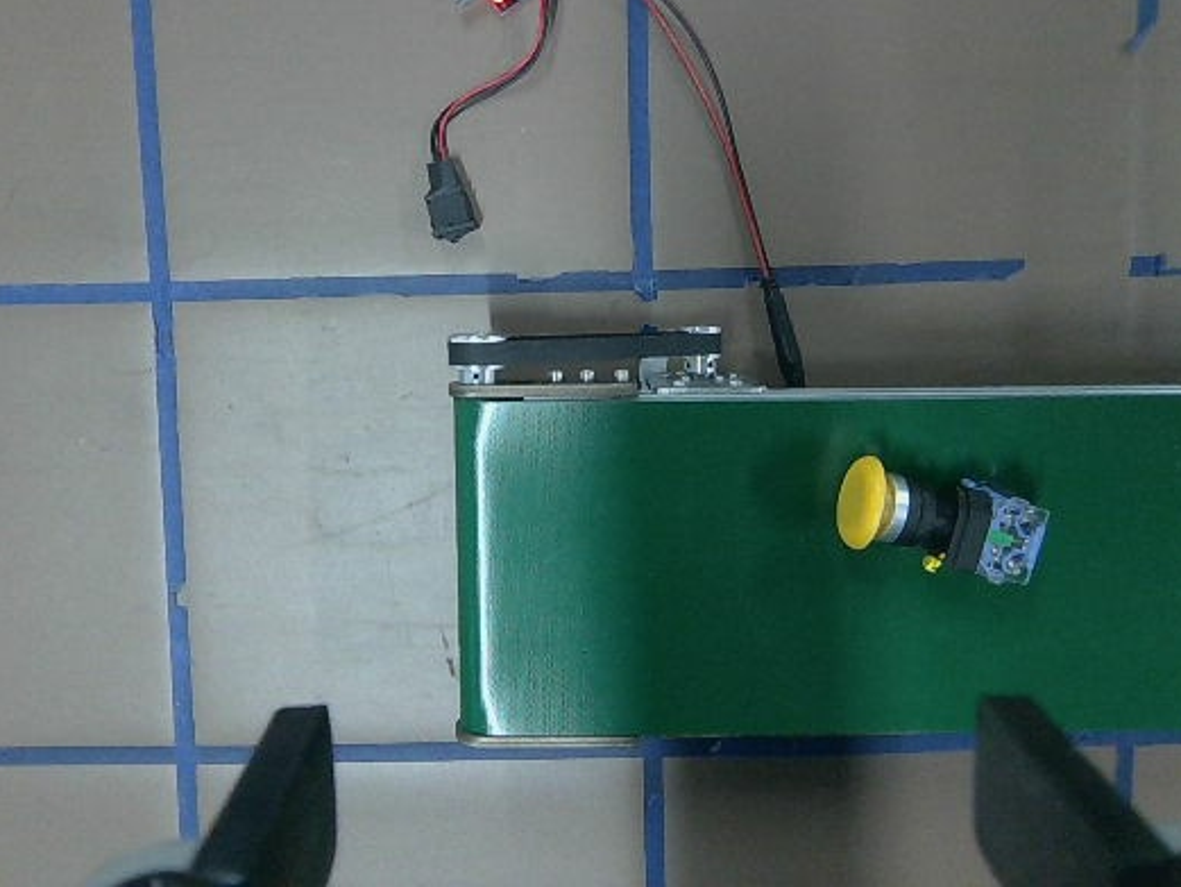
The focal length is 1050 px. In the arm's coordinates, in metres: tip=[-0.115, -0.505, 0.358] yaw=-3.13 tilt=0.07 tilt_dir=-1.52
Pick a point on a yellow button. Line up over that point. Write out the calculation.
Yellow button: pixel (867, 502)
Where the gripper would land: (601, 452)
Error right in the image ≈ 0.109 m
Error up in the image ≈ -0.021 m
Image right, in the arm's axes = (cos(yaw), sin(yaw)) = (cos(-3.13), sin(-3.13)) = (-1.000, -0.012)
Image up, in the arm's axes = (-sin(yaw), cos(yaw)) = (0.012, -1.000)
Move = error right × image right + error up × image up = 0.109 × (-1.000, -0.012) + (-0.021) × (0.012, -1.000) = (-0.109, 0.020) m
Goal = tip + move = (-0.115, -0.505) + (-0.109, 0.020) = (-0.224, -0.485) m
Length of the move = √((-0.109)² + 0.020²) = 0.111 m
Already lined up (within 0.02 m)? 0.111 ≥ 0.02, so no
